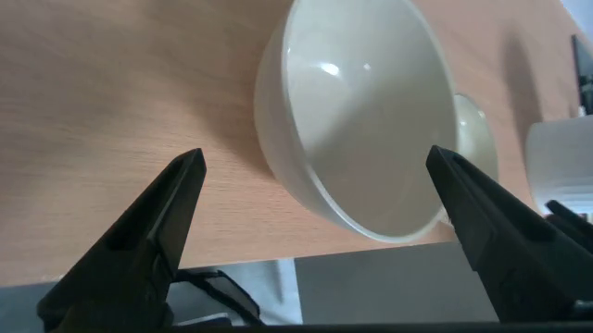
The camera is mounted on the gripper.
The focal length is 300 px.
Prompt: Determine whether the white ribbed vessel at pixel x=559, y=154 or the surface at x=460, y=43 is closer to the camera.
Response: The surface at x=460, y=43

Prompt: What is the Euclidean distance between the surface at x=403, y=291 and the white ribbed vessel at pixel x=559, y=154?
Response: About 38.1 cm

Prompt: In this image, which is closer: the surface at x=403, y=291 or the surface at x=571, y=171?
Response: The surface at x=571, y=171

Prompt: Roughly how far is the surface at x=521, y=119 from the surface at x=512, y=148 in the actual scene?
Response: About 8.5 cm

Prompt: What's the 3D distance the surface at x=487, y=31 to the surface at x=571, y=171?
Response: About 23.4 cm

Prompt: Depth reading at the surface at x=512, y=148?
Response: About 43.8 cm

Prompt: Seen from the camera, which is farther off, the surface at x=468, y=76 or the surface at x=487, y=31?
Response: The surface at x=487, y=31

